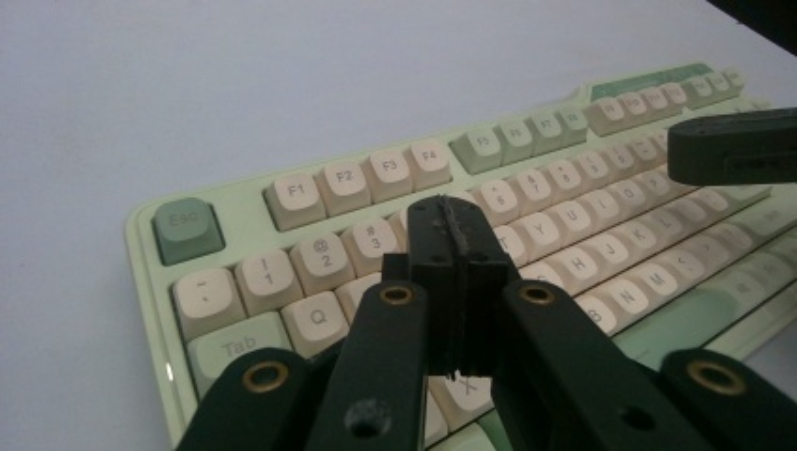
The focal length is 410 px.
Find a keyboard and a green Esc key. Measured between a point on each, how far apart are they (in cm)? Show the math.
Keyboard: at (256, 248), depth ≈ 14.0 cm
Green Esc key: at (188, 239), depth ≈ 12.8 cm
Offset across the image ≈ 1.8 cm
Depth offset = 14.0 - 12.8 = 1.2 cm
Distance = √(offset across the image² + depth offset²) = √(1.8² + 1.2²) = 2.2 cm
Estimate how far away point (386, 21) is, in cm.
30.5
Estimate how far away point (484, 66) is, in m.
0.291
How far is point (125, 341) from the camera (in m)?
0.143
